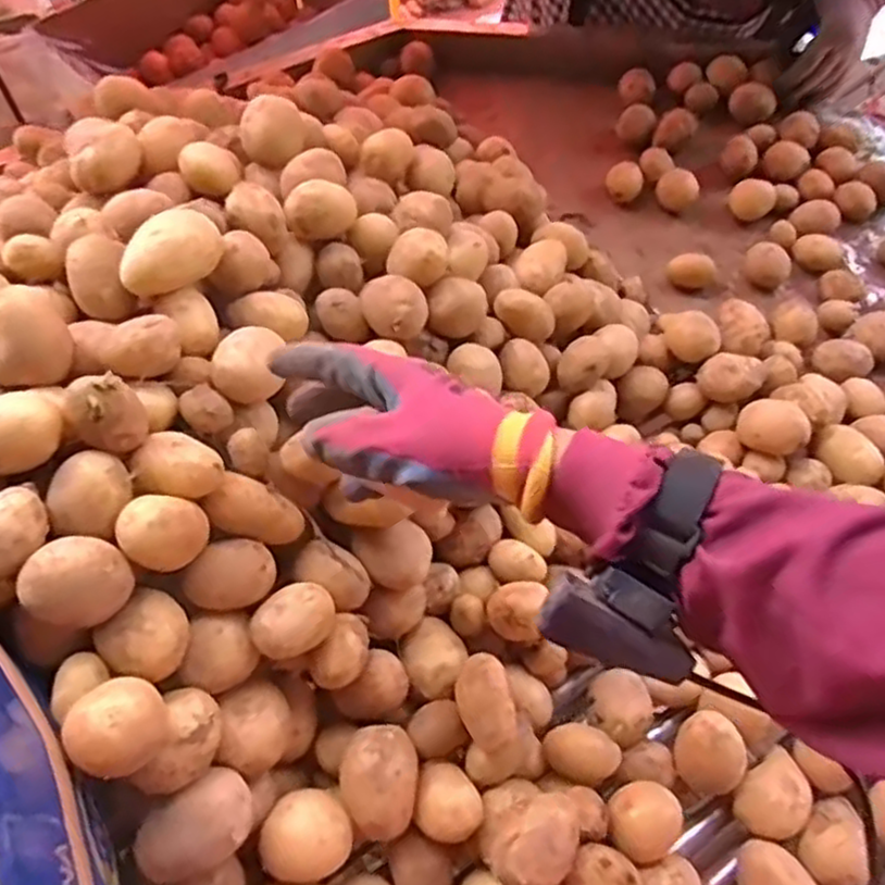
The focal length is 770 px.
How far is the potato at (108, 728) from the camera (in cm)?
38.1
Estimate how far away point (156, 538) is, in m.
0.409
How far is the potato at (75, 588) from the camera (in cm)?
39.9
